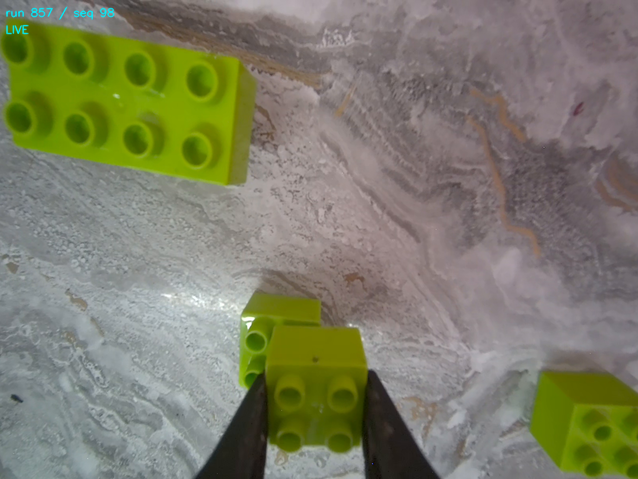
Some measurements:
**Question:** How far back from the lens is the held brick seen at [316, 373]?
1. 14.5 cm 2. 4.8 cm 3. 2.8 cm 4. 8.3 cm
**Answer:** 4

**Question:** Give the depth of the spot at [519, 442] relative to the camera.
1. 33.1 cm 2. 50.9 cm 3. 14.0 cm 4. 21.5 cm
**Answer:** 3

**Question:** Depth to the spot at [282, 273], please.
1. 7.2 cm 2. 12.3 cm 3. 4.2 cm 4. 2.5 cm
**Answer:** 2

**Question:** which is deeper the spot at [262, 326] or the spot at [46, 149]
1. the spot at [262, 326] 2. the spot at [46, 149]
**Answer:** 1

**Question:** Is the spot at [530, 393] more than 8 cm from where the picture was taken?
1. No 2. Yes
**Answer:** 2

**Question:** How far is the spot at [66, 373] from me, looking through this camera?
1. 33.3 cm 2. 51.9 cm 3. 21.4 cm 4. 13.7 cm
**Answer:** 4

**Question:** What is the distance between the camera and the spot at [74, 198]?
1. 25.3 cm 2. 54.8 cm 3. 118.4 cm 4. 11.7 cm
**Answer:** 4

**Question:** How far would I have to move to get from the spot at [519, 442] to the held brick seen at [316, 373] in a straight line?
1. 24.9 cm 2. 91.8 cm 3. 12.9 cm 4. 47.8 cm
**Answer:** 3

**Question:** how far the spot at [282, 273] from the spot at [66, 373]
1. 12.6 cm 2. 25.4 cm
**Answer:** 1

